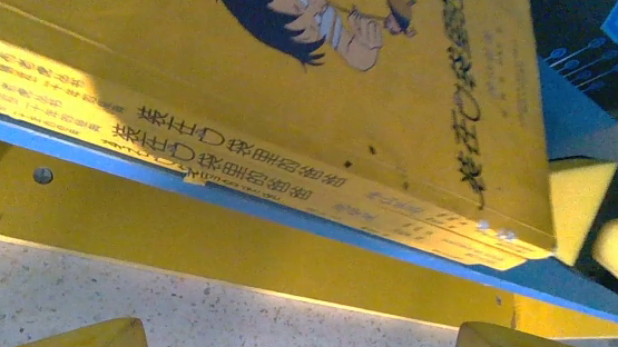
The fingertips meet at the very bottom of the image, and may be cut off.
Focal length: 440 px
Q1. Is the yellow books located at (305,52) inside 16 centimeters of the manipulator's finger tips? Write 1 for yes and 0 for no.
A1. 1

